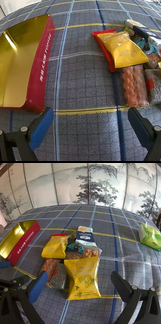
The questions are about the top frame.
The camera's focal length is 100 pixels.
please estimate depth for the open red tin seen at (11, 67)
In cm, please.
It's roughly 21.1 centimeters from the lens.
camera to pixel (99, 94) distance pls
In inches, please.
Depth: 6.2 inches.
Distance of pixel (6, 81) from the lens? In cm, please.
19.6 centimeters or so.
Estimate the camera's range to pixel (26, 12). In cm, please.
Somewhere near 36.0 centimeters.
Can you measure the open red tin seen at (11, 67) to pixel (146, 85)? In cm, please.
Close to 30.2 centimeters.
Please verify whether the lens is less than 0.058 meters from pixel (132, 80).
No.
